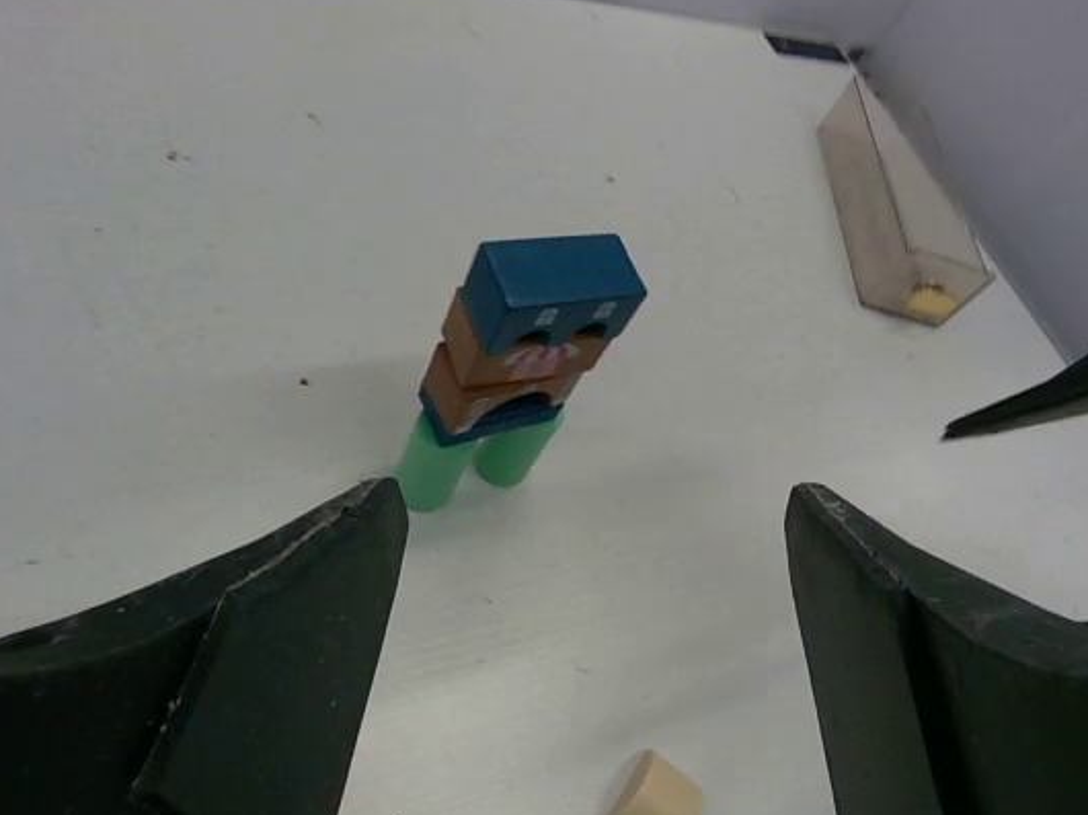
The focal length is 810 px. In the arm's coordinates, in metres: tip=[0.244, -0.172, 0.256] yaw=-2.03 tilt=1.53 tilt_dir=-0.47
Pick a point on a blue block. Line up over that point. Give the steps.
Blue block: pixel (547, 288)
Going straight down, the gripper lands at: (363, 774)
Error right in the image ≈ 0.009 m
Error up in the image ≈ 0.126 m
Image right, in the arm's axes = (cos(yaw), sin(yaw)) = (cos(-2.03), sin(-2.03)) = (-0.443, -0.896)
Image up, in the arm's axes = (-sin(yaw), cos(yaw)) = (0.896, -0.443)
Move = error right * image right + error up * image up = 0.009 * (-0.443, -0.896) + 0.126 * (0.896, -0.443) = (0.109, -0.064) m
Target = tip + move = (0.244, -0.172) + (0.109, -0.064) = (0.353, -0.236) m
Distance to move = sqrt(0.109^2 + (-0.064)^2) = 0.126 m
Already lined up (within 0.02 m)? 0.126 >= 0.02, so no
